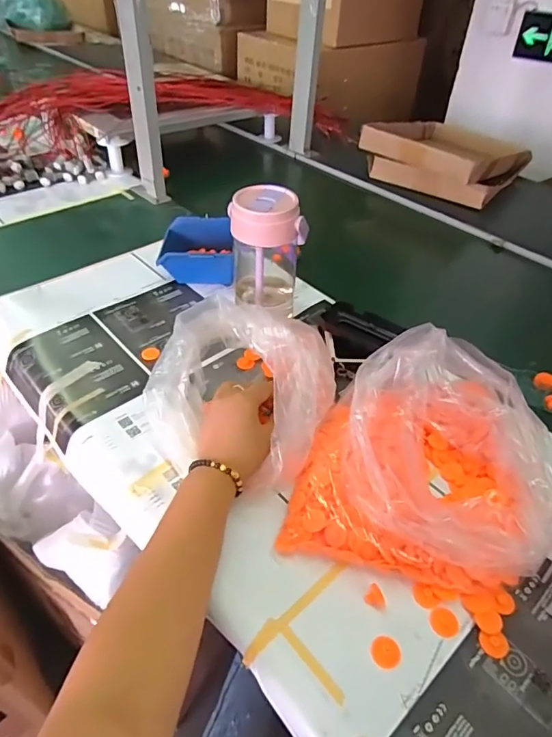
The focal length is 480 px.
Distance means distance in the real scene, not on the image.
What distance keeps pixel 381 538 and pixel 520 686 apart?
14.5 centimetres

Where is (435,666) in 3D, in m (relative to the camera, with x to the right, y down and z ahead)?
(0.125, 0.233, 0.377)

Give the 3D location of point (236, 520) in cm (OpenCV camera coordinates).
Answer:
(-3.7, 14.2, 45.1)

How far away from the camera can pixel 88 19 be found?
206.1 centimetres

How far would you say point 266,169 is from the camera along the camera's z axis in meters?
1.310

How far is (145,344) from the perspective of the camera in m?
0.633

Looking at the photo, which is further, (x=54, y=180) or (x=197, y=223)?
(x=54, y=180)

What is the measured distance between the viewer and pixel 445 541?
40.3 cm

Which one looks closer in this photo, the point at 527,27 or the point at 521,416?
the point at 521,416

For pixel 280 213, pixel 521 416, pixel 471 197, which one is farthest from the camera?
pixel 471 197

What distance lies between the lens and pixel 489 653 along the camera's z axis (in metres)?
0.385

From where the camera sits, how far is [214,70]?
201.0cm

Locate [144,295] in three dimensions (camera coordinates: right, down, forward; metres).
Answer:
(-0.195, -0.108, 0.714)

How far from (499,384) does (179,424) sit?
33.7cm

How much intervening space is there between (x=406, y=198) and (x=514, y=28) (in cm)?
117.7

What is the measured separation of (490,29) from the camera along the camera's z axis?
5.714 feet

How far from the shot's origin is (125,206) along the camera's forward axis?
905mm

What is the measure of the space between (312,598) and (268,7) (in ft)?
6.830

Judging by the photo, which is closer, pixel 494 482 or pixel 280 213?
pixel 494 482

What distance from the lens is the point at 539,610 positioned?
40.9 cm

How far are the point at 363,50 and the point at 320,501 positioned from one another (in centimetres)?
188.8

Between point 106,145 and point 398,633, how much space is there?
0.998 metres

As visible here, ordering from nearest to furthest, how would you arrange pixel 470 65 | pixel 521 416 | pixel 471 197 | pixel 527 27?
pixel 521 416 < pixel 471 197 < pixel 527 27 < pixel 470 65
